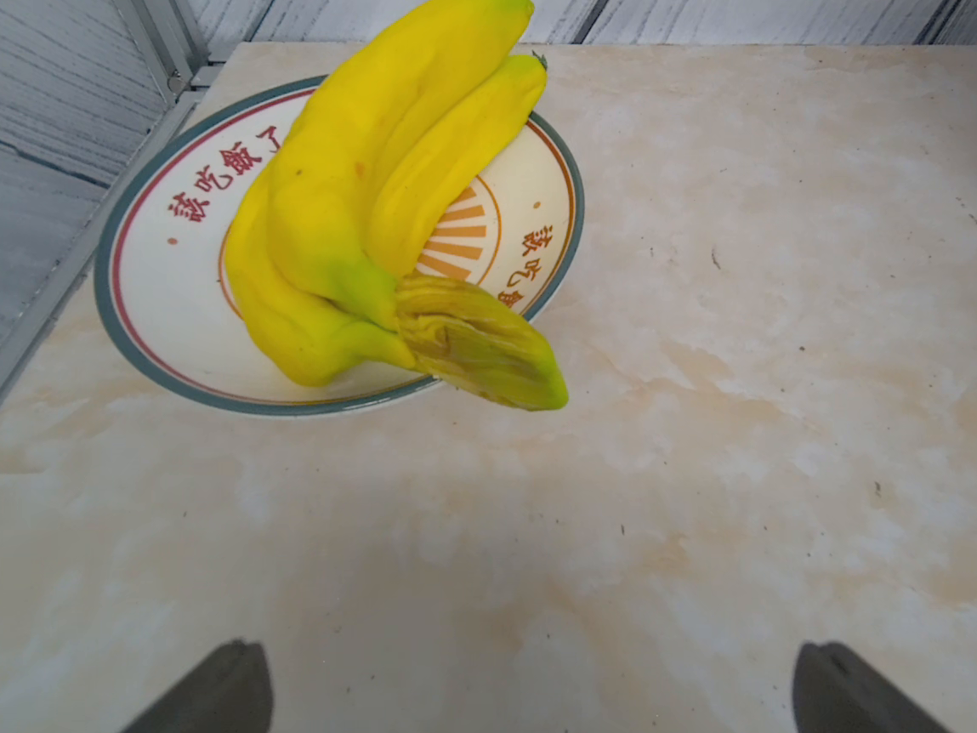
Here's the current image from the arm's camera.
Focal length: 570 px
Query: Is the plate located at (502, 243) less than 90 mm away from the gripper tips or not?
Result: no
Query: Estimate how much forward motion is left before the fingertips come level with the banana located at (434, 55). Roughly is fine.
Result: That'd be 0.18 m.
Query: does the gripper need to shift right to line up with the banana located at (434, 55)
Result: no
